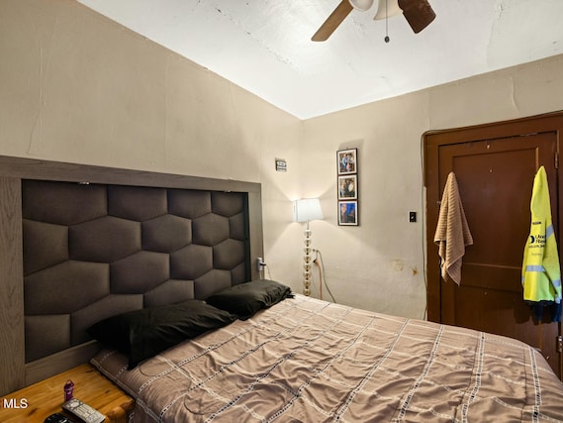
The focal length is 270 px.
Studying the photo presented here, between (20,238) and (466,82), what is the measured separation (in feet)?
11.2

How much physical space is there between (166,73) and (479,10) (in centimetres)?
204

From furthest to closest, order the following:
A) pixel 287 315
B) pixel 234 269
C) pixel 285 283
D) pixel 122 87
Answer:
pixel 285 283 > pixel 234 269 > pixel 287 315 > pixel 122 87

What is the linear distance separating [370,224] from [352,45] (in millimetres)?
1752

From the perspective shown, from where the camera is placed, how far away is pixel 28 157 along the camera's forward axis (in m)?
1.31

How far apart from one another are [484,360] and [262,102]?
2674 mm

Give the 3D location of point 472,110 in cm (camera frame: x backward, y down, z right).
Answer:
(-249, -91, 171)

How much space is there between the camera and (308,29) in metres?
1.78

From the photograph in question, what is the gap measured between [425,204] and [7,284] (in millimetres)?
3077

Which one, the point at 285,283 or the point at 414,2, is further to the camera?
the point at 285,283

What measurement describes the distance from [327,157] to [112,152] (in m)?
2.29

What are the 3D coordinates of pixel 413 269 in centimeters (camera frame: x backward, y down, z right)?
(-277, 59, 132)

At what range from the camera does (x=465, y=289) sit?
255cm

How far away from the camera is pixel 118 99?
1673mm

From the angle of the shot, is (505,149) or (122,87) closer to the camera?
(122,87)

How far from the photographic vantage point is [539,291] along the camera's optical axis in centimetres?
207

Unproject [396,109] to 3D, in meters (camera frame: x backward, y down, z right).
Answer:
(-2.83, -1.05, 1.18)

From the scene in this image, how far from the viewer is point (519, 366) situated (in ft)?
4.38

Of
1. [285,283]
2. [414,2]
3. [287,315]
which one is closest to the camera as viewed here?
[414,2]

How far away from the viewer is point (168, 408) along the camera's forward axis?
108 cm

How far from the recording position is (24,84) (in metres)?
1.30

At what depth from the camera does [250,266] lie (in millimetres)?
2587

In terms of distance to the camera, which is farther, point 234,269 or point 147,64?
point 234,269
